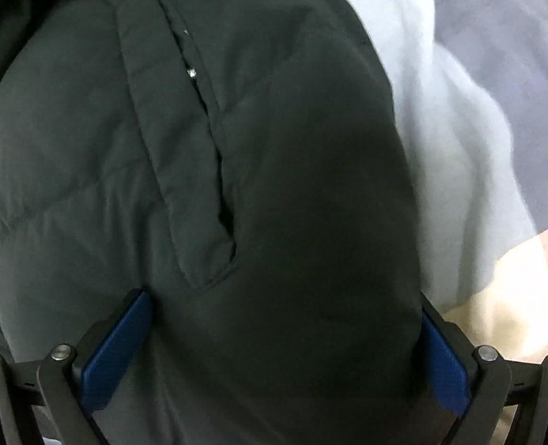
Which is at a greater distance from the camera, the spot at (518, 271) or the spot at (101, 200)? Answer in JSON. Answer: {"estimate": "spot at (101, 200)"}
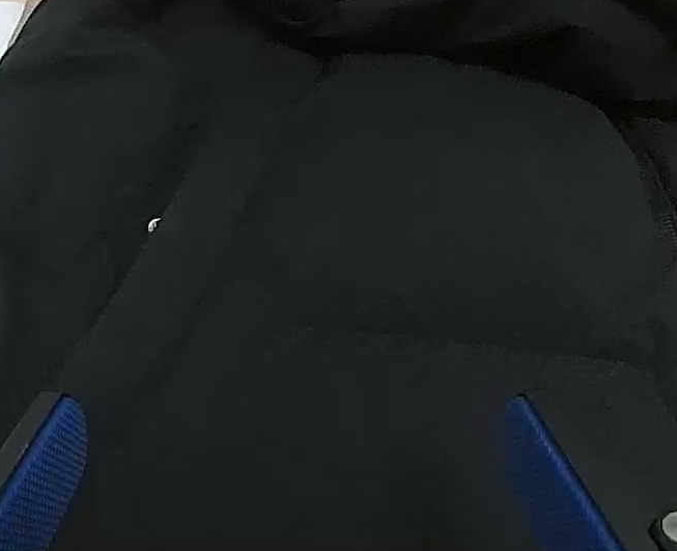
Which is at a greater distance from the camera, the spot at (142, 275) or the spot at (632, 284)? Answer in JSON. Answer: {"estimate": "spot at (632, 284)"}
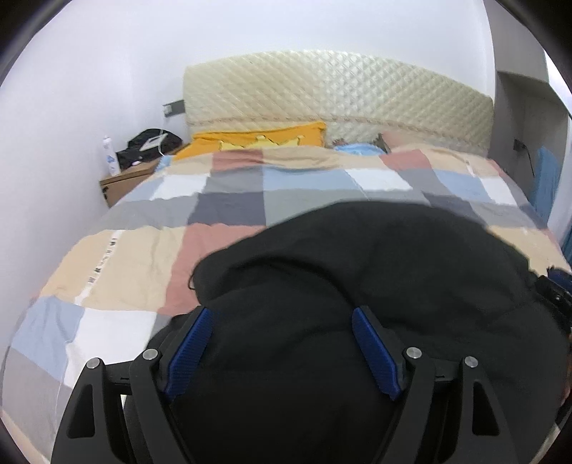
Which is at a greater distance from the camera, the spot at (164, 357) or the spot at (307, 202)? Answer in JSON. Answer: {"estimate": "spot at (307, 202)"}
